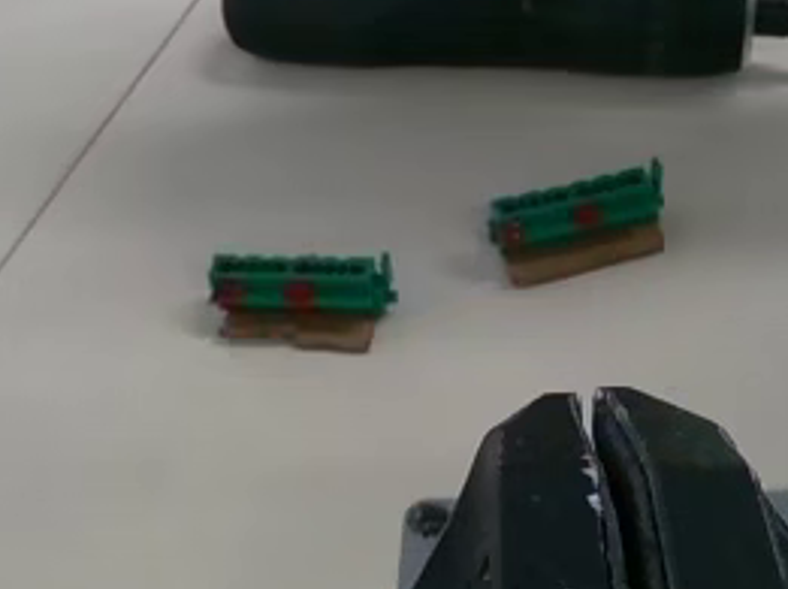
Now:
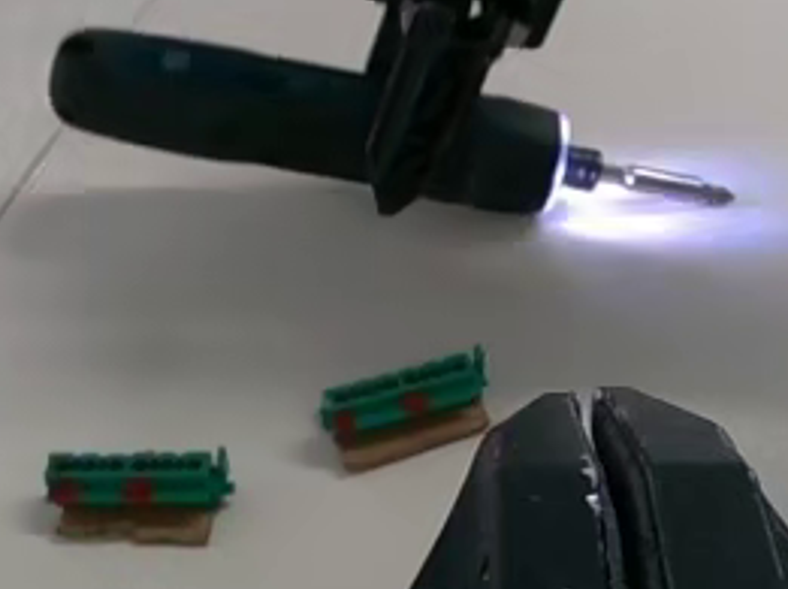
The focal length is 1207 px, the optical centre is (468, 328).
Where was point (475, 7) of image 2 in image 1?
moved
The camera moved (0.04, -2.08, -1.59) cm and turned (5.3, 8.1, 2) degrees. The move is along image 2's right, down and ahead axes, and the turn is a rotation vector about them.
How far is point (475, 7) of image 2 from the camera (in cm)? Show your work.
In image 1: it moved, so can't triangulate
Depth ≈ 37.5 cm
